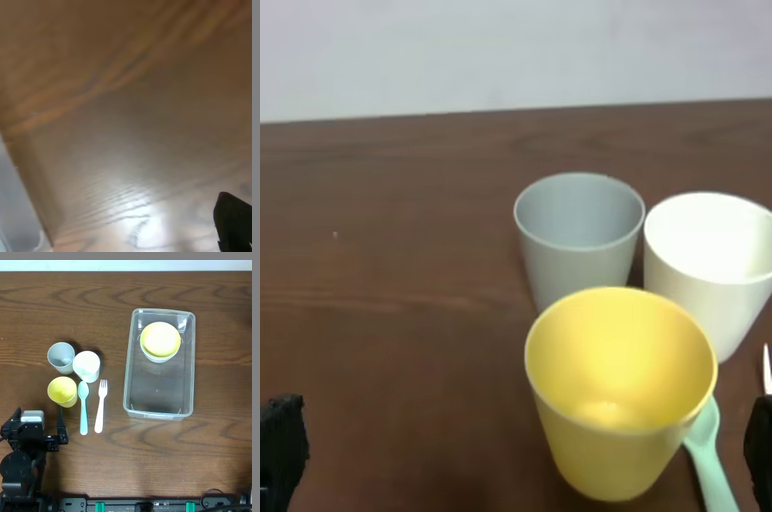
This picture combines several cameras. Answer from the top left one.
What's the approach distance from the fingertips to the container near [4, 196], in centimeters? 19.9 centimetres
Operator check: the container near [4, 196] left or right of TCP? Left
